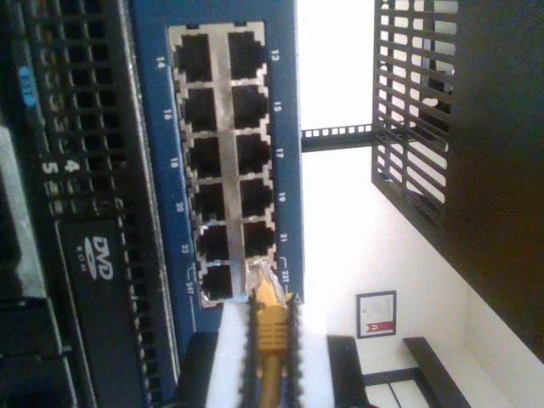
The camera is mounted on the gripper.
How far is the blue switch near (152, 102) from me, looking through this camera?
approx. 0.144 metres
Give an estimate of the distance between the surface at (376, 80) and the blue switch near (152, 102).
approx. 0.496 metres
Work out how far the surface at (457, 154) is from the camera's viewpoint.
approx. 0.398 metres
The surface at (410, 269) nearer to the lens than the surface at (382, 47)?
no
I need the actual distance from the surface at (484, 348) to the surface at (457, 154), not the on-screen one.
approx. 3.772 metres
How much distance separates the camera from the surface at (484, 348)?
approx. 3.748 metres
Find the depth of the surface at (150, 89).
approx. 0.143 metres
